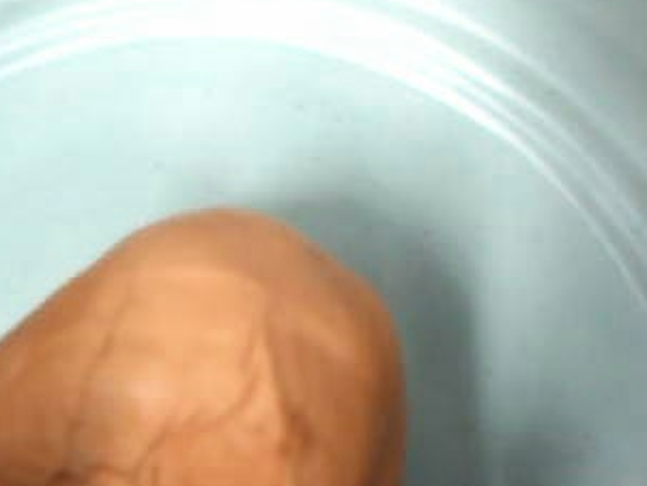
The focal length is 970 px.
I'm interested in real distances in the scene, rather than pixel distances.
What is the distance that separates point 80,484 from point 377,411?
33 mm

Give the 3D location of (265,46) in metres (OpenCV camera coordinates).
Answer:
(-0.009, -0.031, 0.154)

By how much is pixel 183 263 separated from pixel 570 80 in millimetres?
67

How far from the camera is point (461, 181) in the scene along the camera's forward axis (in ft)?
0.490

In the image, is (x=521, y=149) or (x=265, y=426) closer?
(x=265, y=426)

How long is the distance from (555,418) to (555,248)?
0.024m

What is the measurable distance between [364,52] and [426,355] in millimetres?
47

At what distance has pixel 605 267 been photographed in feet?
0.473

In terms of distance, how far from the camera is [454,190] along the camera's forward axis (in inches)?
5.89

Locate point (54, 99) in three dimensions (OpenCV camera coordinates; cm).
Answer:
(-4.4, -2.3, 15.6)

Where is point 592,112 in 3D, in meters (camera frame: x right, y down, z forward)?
(0.037, -0.018, 0.143)

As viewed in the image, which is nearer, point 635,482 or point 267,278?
point 267,278

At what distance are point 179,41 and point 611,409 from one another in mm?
85

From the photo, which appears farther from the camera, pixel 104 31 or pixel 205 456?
pixel 104 31

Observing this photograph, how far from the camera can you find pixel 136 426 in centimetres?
9.0

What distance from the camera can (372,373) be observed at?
0.341 feet

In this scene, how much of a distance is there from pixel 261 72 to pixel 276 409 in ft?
0.245

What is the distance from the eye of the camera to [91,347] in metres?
0.095

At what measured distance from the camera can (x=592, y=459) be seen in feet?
0.466

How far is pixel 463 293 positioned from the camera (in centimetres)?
14.7

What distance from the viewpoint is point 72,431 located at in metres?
0.089
